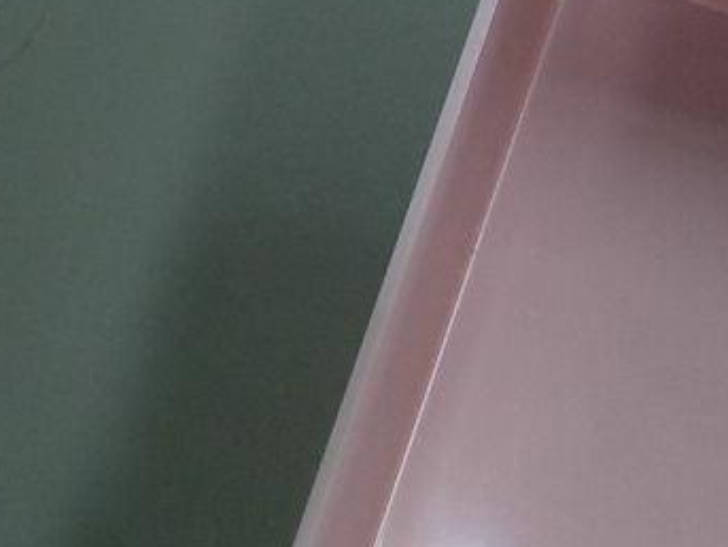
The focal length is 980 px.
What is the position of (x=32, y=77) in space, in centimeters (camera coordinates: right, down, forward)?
(-11.6, -7.0, 36.2)

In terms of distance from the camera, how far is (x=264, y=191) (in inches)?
13.62

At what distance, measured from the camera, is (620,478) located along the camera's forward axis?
32.1 cm

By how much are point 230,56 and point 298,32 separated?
2.5cm

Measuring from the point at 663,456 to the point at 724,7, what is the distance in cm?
15.2

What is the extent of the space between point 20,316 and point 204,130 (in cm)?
9.2

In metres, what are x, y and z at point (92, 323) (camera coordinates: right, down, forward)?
(-0.094, 0.017, 0.357)

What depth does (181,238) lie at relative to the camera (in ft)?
1.15

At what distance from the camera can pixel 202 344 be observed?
0.35 m

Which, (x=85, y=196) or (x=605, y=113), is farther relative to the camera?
(x=85, y=196)

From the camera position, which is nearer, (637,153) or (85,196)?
(637,153)

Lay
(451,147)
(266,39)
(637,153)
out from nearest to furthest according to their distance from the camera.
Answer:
(451,147), (637,153), (266,39)

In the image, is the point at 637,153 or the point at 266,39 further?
the point at 266,39

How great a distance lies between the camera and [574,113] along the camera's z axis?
12.82 inches

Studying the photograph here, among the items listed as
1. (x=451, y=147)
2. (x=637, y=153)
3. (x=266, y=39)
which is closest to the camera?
(x=451, y=147)

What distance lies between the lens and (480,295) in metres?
0.33

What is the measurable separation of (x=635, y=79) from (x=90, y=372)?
21.4 centimetres

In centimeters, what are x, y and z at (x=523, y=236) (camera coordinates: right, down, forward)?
(5.4, -1.3, 32.8)

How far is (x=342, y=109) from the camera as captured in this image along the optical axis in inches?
13.43

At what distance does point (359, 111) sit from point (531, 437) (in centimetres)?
12.6

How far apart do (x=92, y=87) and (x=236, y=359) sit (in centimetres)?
10.9

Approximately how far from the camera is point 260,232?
0.35m

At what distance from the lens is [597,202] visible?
1.062 ft
